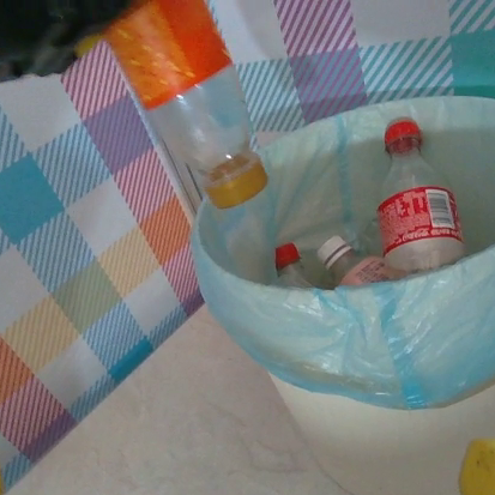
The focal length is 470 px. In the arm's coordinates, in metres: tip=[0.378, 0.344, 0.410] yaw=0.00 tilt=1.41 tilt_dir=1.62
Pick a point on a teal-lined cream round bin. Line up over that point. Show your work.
Teal-lined cream round bin: at (382, 330)
Where the gripper would land: below the image
Error right in the image: about 0.055 m
Error up in the image: about 0.140 m
Image right, in the arm's axes = (cos(yaw), sin(yaw)) = (cos(0.00), sin(0.00)) = (1.000, 0.000)
Image up, in the arm's axes = (-sin(yaw), cos(yaw)) = (0.000, 1.000)
Move = error right * image right + error up * image up = 0.055 * (1.000, 0.000) + 0.140 * (0.000, 1.000) = (0.055, 0.140) m
New position = tip + move = (0.378, 0.344) + (0.055, 0.140) = (0.433, 0.484) m
Length of the move = sqrt(0.055^2 + 0.140^2) = 0.150 m
Lined up to begin with (within 0.02 m)? 0.150 >= 0.02, so no
